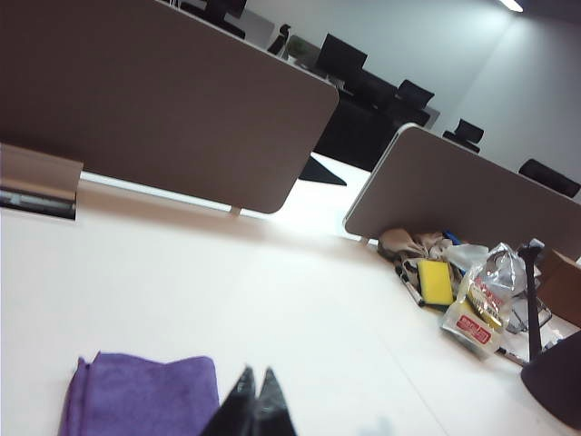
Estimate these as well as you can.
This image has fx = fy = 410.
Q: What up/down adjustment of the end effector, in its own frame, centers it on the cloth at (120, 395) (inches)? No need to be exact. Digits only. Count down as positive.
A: 11
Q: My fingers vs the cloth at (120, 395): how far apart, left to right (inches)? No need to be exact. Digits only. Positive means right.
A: -7
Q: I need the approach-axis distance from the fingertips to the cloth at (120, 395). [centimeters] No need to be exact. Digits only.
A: 21
